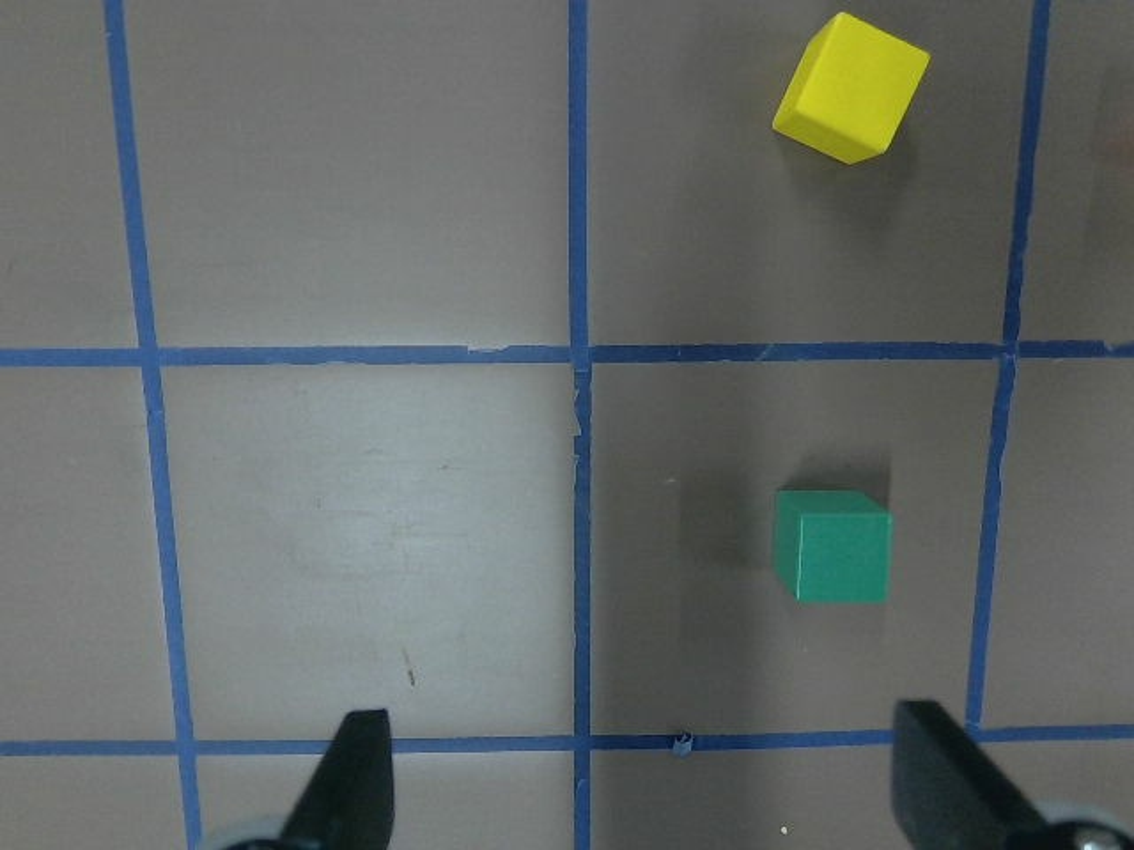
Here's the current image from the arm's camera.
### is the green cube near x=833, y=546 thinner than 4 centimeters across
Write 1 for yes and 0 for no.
0

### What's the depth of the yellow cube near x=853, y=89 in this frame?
About 38.7 centimeters

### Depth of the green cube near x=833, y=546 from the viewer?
About 42.9 centimeters

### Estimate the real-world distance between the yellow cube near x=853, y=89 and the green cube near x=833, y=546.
About 22.5 centimeters

